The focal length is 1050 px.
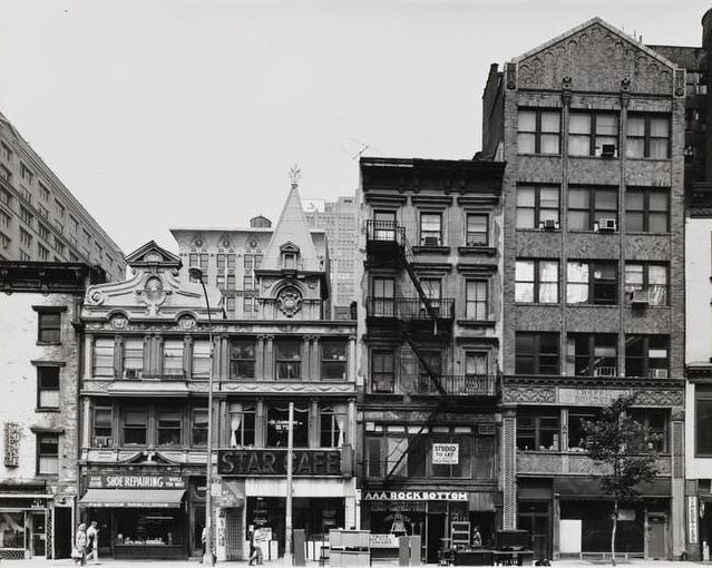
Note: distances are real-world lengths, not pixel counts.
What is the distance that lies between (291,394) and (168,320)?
284 inches

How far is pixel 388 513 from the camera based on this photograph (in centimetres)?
5225

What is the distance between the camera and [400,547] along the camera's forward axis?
44719 mm

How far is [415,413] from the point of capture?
52.7 m

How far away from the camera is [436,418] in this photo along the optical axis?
52.5m

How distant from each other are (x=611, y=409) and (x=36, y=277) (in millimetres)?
29083

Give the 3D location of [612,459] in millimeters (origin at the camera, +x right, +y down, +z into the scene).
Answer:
(11709, 8018, 47844)

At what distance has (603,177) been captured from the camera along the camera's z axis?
54000 millimetres

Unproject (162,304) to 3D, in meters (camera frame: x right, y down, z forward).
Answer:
(-9.79, 1.04, 52.88)

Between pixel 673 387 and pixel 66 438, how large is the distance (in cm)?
3045

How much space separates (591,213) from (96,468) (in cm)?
2809

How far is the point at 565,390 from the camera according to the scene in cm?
5266

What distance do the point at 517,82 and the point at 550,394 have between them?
52.7 ft

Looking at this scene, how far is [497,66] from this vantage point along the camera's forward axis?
58812mm

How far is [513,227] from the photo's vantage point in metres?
53.7

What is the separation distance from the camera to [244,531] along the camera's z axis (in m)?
51.3

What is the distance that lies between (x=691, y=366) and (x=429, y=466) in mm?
14118

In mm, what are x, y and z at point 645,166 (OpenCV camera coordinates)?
(14965, -6072, 54094)
